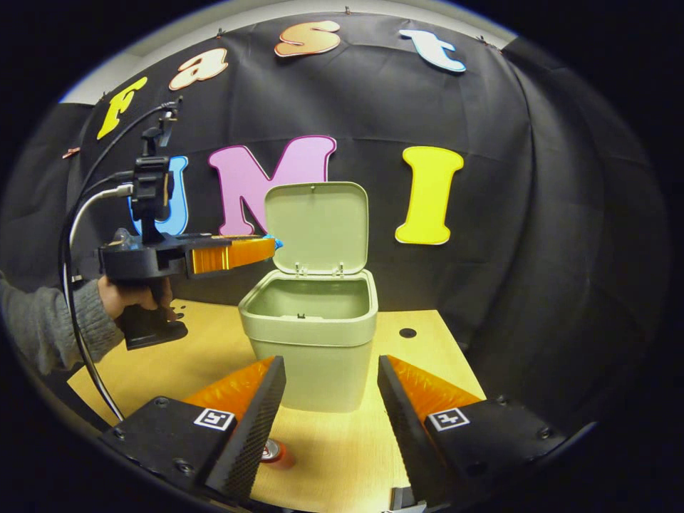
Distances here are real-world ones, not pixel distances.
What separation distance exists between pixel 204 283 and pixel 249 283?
20.5 centimetres

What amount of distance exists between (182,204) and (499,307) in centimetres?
107.8

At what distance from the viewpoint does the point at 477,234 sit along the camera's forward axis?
56.9 cm

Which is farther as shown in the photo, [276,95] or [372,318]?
[276,95]

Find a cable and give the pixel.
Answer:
(69, 231)

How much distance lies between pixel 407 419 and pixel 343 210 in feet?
1.23

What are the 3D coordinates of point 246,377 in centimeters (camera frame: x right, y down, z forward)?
(-5.3, 7.7, 10.4)

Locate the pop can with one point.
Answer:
[271,450]

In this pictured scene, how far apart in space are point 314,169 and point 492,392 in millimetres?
984

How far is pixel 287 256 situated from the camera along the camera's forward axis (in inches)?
17.53

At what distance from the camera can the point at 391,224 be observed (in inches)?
22.95

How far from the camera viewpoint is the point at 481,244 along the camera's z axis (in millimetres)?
582

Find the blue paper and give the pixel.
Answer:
(277, 243)

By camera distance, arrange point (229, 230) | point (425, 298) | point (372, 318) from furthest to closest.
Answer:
1. point (425, 298)
2. point (229, 230)
3. point (372, 318)

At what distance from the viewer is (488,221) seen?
0.55 meters

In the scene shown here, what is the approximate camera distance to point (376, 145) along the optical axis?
49.3cm

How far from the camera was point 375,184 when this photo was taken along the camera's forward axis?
53.8 cm

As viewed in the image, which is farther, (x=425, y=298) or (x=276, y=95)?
(x=425, y=298)

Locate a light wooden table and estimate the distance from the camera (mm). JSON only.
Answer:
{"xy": [189, 363], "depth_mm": 440}

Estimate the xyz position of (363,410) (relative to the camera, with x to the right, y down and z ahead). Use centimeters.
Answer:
(4.7, 33.8, 35.0)

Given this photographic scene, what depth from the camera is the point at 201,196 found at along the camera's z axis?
21.63 inches

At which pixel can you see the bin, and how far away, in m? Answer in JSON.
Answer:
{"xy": [311, 342], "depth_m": 0.270}
